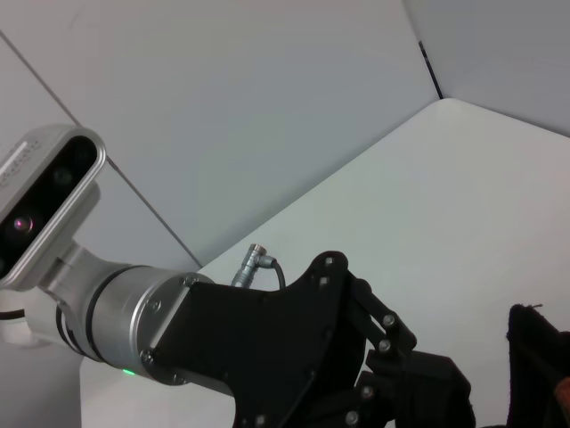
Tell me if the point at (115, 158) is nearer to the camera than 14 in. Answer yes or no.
no
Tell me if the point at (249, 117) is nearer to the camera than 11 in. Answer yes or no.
no
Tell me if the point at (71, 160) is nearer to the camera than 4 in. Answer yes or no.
no
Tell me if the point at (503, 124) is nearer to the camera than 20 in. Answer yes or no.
no
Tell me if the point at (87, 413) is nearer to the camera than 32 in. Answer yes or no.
yes
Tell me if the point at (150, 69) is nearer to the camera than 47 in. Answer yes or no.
yes
